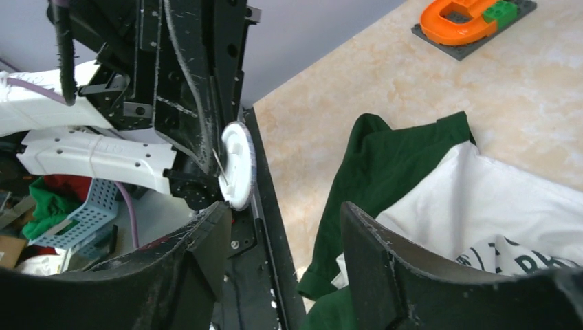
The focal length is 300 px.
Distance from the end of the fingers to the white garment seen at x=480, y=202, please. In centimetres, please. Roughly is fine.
roughly 29 centimetres

